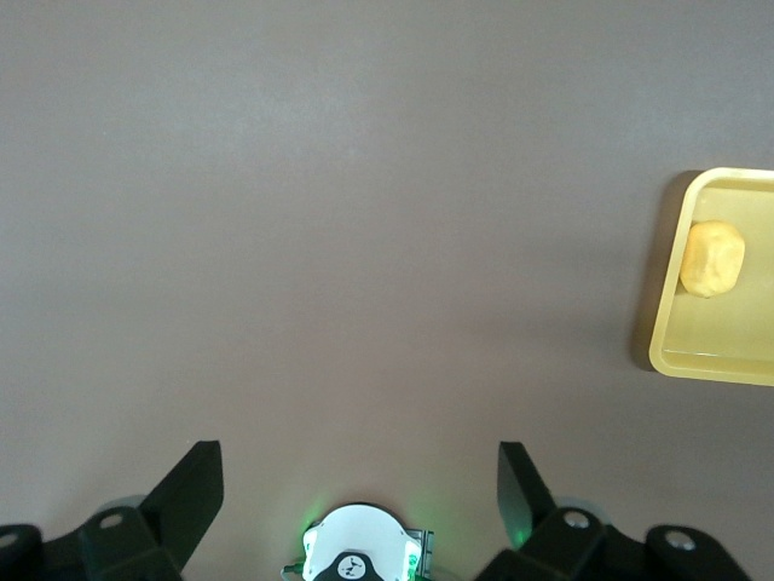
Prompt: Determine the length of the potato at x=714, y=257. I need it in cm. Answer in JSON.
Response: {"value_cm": 8.9}

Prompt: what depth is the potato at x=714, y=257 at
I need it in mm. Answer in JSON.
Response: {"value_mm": 537}

